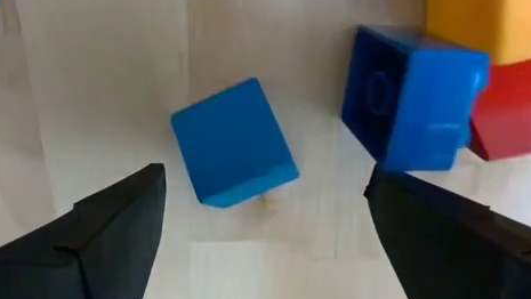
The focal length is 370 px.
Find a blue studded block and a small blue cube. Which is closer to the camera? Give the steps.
Blue studded block: at (416, 103), depth ≈ 9.1 cm
Small blue cube: at (233, 142), depth ≈ 11.1 cm
Comparison: 9.1 < 11.1
Answer: blue studded block
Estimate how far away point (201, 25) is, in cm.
11.6
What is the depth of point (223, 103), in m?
0.115
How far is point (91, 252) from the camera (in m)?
0.061
